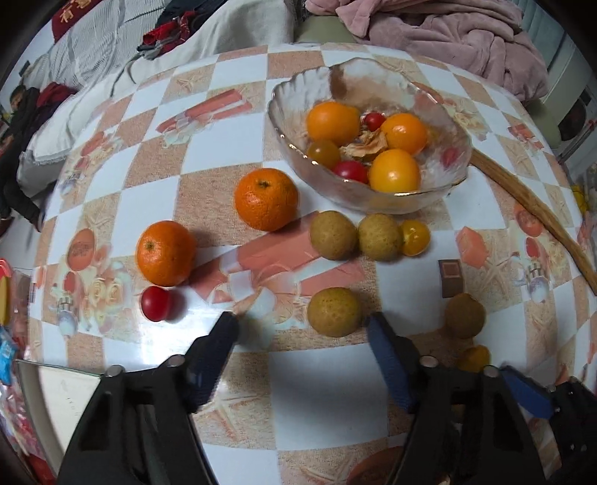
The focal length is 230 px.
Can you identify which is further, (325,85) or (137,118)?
(137,118)

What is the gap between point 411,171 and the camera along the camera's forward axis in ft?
0.365

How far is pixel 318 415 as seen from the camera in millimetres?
105

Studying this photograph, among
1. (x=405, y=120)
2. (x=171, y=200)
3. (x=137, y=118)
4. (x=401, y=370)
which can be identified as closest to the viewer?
(x=401, y=370)

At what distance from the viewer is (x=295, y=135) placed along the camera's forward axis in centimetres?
14.0

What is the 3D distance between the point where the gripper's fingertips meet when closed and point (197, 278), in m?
0.066

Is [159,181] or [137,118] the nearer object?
[159,181]

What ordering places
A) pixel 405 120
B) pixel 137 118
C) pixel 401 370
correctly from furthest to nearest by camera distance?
pixel 137 118
pixel 405 120
pixel 401 370

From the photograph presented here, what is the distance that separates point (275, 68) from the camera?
195 mm

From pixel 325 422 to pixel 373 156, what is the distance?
16.2 cm

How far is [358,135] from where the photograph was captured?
138 mm

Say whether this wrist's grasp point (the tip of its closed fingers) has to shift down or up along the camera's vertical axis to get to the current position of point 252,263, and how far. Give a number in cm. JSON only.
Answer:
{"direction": "up", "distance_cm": 3.0}

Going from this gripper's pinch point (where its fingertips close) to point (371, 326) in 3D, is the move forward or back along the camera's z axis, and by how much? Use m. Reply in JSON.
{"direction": "back", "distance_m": 0.024}

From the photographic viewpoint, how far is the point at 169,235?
0.356ft

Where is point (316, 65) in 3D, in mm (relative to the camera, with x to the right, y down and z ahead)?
(18, -214, 195)

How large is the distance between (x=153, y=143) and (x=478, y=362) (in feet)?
1.012

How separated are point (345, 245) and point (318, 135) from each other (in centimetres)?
7.7

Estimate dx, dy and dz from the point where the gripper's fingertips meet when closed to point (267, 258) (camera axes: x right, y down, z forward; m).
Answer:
(-0.019, -0.032, 0.004)

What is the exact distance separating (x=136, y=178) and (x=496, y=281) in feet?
1.002

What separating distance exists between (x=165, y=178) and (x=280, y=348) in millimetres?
154

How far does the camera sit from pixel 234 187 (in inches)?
5.90

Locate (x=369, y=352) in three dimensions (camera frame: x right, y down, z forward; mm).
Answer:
(38, 54, 116)

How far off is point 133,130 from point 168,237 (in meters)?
0.197

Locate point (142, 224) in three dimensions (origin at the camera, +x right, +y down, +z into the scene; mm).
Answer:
(-120, -23, 144)

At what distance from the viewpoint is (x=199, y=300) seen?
127mm

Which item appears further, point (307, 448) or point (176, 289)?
point (176, 289)

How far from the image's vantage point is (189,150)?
0.164 m
